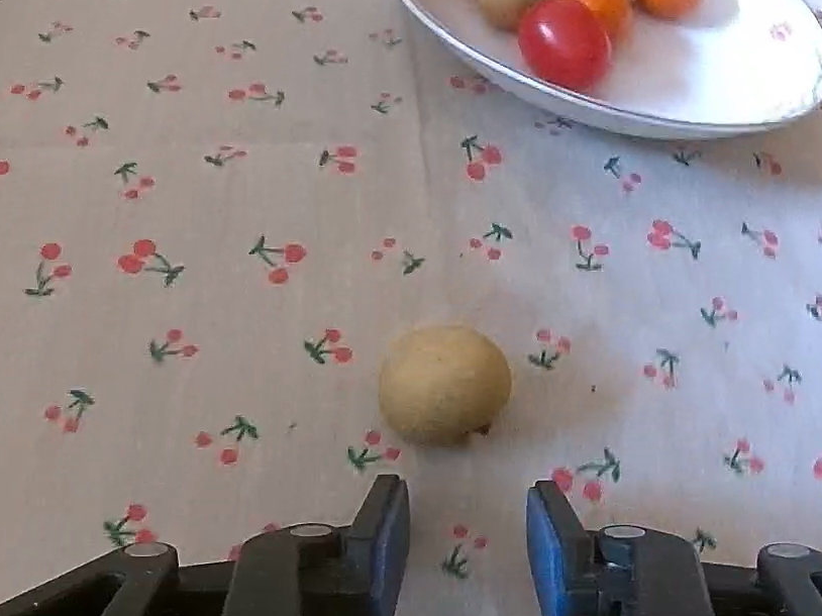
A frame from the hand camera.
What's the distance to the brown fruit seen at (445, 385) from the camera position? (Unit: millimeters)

170

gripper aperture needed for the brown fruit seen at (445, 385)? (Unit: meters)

0.031

